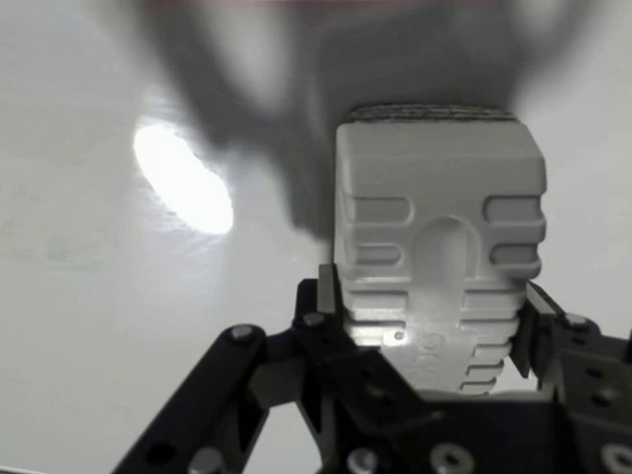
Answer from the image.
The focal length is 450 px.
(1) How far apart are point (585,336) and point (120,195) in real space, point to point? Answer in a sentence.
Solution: The real-world distance between point (585,336) and point (120,195) is approximately 6.3 inches.
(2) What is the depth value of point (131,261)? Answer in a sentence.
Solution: Point (131,261) appears at a camera distance of 7.5 inches.
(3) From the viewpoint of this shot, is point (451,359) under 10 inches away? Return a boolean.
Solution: True
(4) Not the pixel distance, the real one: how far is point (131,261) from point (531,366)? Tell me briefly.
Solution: Straight-line distance, point (131,261) to point (531,366): 6.2 inches.
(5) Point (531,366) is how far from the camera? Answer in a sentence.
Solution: Measured from the camera, point (531,366) is 5.6 inches away.
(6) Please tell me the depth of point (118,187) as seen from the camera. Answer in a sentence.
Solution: Along the camera's viewing axis, point (118,187) is 6.6 inches out.
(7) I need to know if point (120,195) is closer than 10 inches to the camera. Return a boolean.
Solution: True
